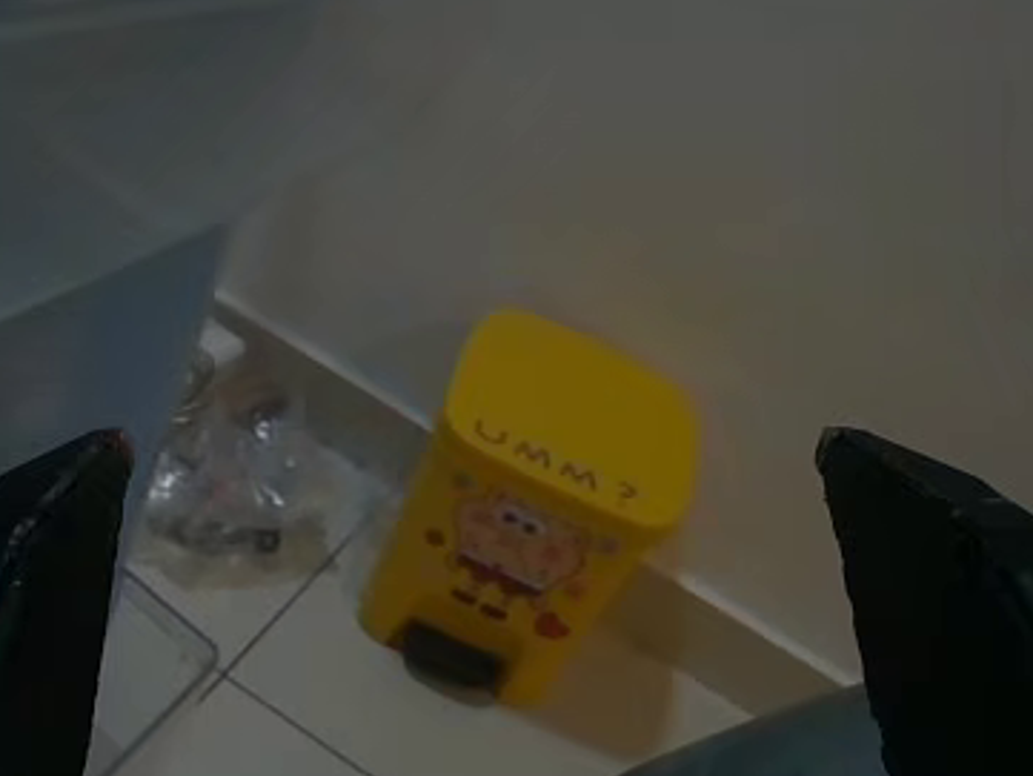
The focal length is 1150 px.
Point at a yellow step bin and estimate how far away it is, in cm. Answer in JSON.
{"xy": [527, 505], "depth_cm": 95.6}
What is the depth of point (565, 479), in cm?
94.4
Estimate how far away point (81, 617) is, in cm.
9.6
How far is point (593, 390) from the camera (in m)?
1.03
